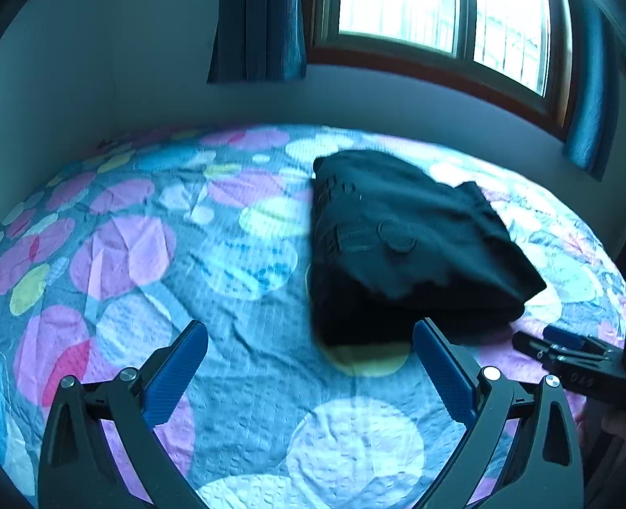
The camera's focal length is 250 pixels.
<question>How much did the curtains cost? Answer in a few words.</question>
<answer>Can't tell from the photo.</answer>
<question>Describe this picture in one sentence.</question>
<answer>A gripper with two blue-padded fingers faces a folded black cloth item lying on a bed with a colourful circle-patterned cover, near a window with blue curtains.</answer>
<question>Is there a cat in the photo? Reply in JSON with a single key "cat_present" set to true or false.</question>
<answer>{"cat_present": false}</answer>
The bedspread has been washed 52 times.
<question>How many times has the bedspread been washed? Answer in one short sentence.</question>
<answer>The bedspread has been washed 52 times.</answer>
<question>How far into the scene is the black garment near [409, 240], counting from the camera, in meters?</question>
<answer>The depth is 0.199 meters.</answer>
